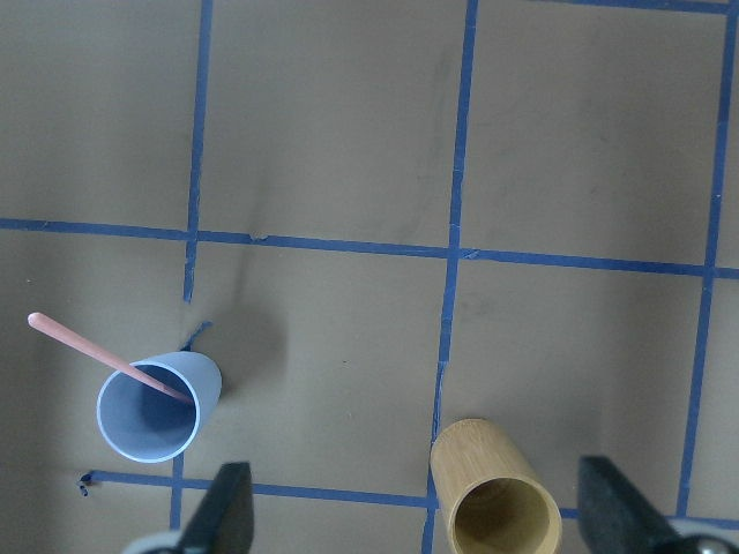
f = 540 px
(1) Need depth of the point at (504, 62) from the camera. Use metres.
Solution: ~0.487 m
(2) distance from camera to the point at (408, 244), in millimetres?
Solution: ~498 mm
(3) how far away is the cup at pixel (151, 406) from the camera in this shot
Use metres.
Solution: ~0.475 m
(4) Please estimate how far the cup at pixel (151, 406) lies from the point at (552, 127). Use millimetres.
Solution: ~438 mm
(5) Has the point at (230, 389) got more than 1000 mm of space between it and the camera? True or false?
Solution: false
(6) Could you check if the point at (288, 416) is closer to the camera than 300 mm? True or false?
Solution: false
